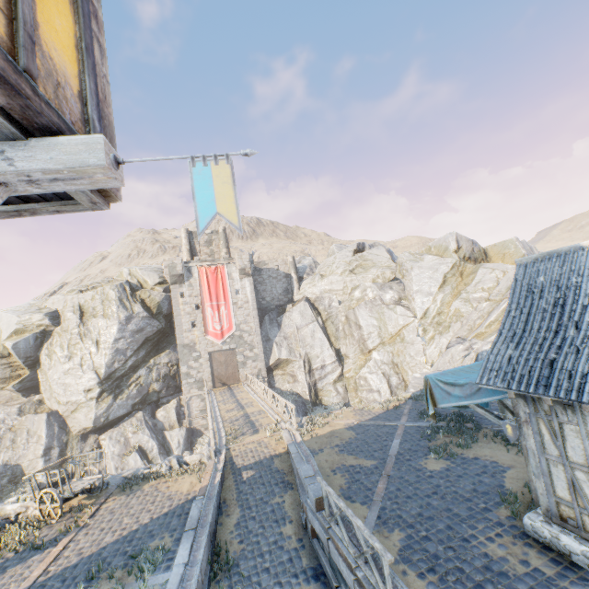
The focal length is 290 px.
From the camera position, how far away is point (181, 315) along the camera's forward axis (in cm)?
3192

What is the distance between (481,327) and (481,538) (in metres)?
18.4

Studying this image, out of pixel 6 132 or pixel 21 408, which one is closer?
pixel 6 132

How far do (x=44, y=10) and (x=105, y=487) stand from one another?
1612cm

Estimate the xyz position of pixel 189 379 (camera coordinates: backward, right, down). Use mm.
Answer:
(-31172, -11154, 9011)

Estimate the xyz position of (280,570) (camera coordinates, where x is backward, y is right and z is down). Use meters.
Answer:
(-8.38, -0.41, 7.85)

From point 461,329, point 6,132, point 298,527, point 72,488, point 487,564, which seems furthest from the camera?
point 461,329

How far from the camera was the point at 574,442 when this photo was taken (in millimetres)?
6004

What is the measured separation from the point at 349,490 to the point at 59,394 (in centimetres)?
3094

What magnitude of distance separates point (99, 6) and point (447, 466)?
43.9 ft

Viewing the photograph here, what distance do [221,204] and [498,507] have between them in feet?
34.1

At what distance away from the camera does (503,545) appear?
6.63 metres

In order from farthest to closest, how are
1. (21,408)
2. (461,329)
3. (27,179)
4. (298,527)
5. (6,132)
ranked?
1. (21,408)
2. (461,329)
3. (298,527)
4. (27,179)
5. (6,132)

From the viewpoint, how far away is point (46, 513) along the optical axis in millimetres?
11078

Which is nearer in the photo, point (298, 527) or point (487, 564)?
point (487, 564)

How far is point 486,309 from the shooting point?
2403 cm

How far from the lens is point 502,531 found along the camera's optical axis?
7.02 metres

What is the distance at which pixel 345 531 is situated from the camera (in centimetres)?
723

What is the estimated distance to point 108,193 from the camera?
246 centimetres

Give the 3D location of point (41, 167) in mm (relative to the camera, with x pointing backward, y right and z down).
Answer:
(-1647, -1413, -713)

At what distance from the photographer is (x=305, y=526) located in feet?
31.7

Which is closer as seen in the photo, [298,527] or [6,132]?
[6,132]

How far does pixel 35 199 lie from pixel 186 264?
3209 cm
